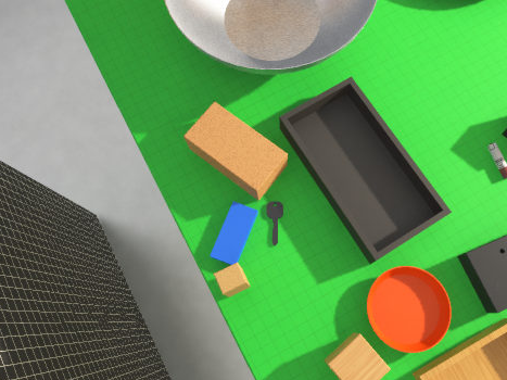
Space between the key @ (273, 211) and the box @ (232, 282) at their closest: 43 mm
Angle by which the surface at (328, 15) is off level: 41°
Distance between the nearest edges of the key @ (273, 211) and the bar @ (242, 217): 9 mm
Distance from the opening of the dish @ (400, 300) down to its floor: 14 mm
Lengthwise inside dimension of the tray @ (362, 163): 180 mm
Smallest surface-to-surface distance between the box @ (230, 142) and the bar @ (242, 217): 13 mm
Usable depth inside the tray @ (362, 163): 25 mm
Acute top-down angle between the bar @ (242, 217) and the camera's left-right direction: 68°
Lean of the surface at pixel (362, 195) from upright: 90°
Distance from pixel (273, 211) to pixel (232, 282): 110 mm
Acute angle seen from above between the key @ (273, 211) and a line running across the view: 89°
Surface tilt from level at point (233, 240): 0°
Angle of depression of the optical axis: 73°
